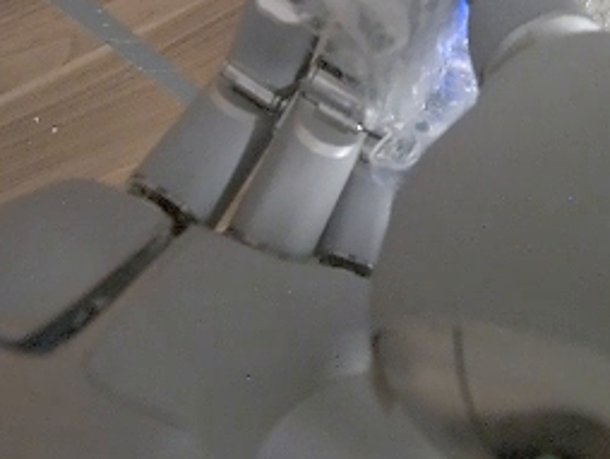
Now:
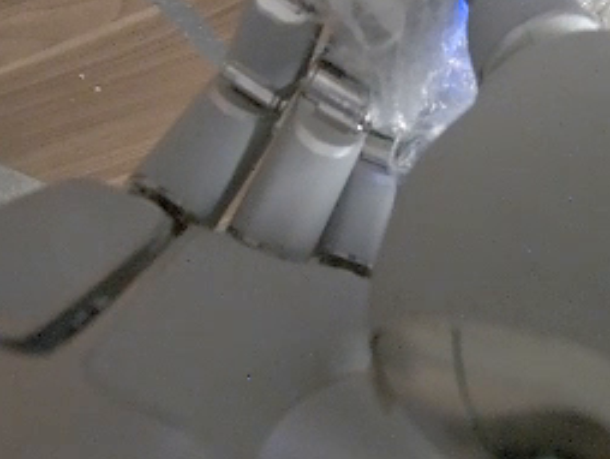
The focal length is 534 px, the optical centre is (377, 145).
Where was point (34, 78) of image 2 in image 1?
out of view
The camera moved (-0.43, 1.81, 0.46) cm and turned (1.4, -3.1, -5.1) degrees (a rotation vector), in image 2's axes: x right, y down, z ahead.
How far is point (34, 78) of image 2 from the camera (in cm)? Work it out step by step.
In image 1: out of view, so can't triangulate
Depth ≈ 37.6 cm
